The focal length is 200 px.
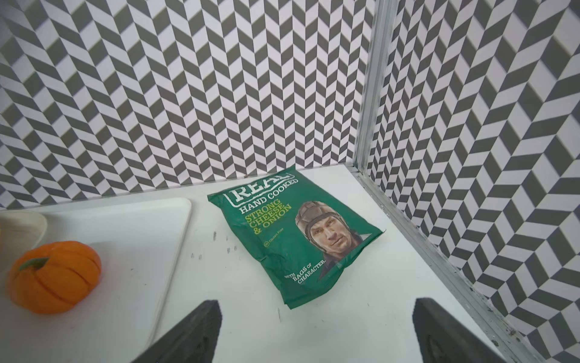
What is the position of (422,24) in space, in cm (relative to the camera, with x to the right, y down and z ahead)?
(19.7, -25.4, 33.3)

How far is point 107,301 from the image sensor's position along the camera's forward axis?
245 mm

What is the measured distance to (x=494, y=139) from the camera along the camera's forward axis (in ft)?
0.847

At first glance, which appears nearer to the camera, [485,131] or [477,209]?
[485,131]

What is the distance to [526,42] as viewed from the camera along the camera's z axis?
0.705 ft

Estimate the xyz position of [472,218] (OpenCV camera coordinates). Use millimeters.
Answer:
(253, 41, 303)

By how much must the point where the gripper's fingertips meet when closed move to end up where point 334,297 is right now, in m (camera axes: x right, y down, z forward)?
(0.036, 0.076, 0.161)

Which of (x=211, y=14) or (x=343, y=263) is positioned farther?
(x=211, y=14)

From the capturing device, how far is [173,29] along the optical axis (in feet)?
1.076

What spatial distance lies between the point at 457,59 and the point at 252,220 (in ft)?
1.221

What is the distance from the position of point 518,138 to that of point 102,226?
0.616 metres

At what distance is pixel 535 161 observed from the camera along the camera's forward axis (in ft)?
0.735

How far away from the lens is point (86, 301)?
0.244 metres

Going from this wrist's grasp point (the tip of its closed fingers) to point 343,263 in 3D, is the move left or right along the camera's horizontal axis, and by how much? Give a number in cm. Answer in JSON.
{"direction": "right", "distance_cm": 5.1}

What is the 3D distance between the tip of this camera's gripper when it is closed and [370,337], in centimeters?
17.8

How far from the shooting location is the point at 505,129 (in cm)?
24.4

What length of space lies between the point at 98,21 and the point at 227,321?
43.8 cm

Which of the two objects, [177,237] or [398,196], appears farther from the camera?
[398,196]

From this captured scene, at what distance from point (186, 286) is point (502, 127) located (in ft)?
1.437

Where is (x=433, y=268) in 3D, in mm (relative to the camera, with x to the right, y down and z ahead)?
(204, 115, 316)

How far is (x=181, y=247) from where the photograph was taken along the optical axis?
31.2cm

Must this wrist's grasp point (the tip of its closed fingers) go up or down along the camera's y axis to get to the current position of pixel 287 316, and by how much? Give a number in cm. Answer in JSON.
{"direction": "down", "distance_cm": 8.8}

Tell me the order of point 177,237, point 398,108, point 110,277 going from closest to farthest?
point 110,277 → point 177,237 → point 398,108

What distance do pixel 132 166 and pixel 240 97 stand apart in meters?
0.259

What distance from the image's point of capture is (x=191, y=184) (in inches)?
18.08

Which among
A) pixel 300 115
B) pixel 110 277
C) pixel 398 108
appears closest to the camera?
pixel 110 277

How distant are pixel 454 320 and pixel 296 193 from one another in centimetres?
31.7
